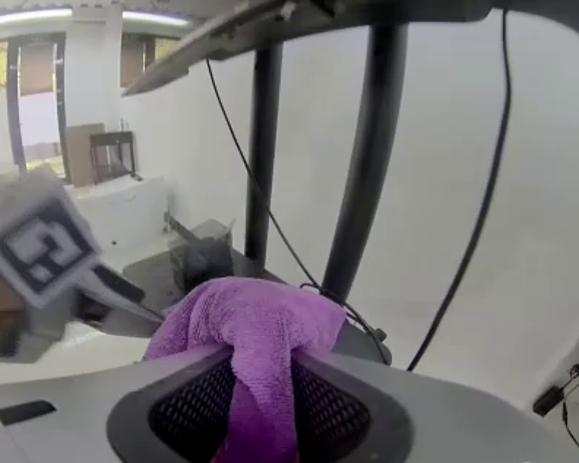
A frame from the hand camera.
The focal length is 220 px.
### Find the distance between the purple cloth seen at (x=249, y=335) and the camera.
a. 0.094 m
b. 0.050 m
a. 0.094 m

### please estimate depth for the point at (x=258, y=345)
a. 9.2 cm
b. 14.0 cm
a. 9.2 cm

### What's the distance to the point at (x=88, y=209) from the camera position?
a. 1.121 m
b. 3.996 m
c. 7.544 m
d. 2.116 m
a. 1.121 m

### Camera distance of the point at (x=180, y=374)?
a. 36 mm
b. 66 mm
b. 66 mm

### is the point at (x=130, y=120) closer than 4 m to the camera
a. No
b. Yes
b. Yes

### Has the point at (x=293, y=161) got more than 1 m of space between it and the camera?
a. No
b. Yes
a. No

